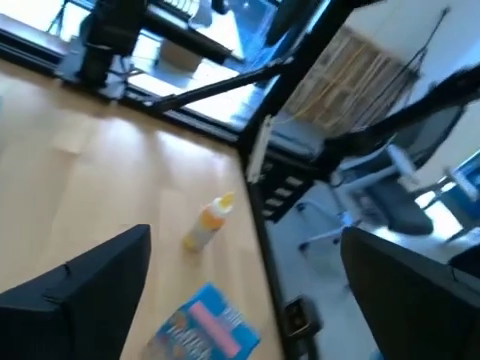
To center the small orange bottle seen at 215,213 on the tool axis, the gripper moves 1.1 cm left and 13.5 cm down.
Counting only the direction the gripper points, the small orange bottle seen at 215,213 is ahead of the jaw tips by 30.7 cm.
